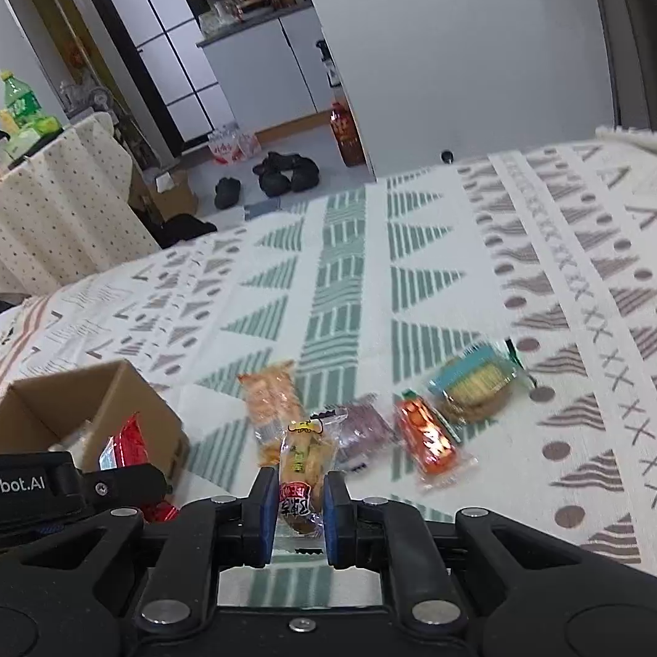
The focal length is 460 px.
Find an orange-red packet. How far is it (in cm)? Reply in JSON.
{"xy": [429, 440], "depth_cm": 26.2}
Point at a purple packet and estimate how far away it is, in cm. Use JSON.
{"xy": [367, 431], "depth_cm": 27.7}
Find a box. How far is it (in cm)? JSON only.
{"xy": [43, 413], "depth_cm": 35.9}
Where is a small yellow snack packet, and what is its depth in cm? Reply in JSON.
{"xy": [303, 462], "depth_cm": 13.2}
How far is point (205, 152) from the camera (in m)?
2.879
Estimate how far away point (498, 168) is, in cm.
48.7
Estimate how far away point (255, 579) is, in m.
0.253
